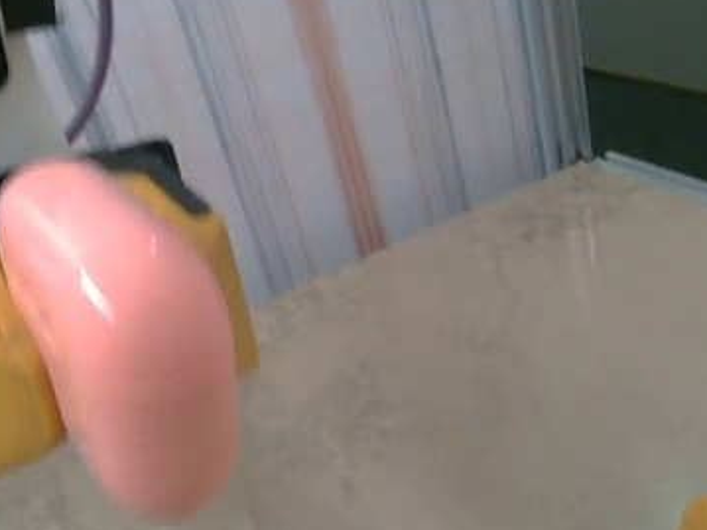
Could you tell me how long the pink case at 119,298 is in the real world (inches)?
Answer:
2.3
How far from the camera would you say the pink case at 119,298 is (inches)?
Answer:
3.9
